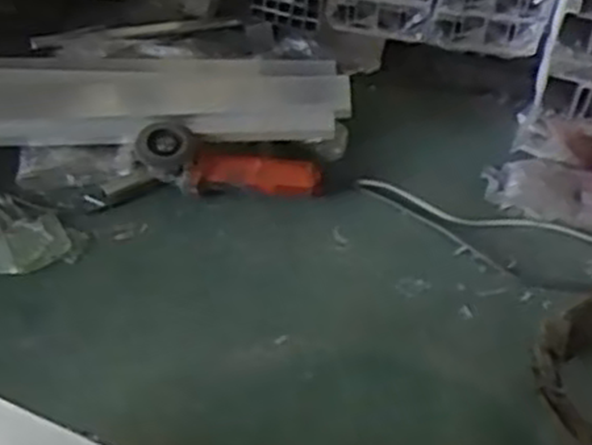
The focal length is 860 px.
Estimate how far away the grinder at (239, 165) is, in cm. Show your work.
Edge pixels: (134, 138), (315, 193)
True span ~ 29.5 cm
Span in pixels = sqrt((315 - 134)**2 + (193 - 138)**2) = 189 px
Distance = focal length * true span / span in pixels = 860 * 29.5 / 189 = 134.2 cm
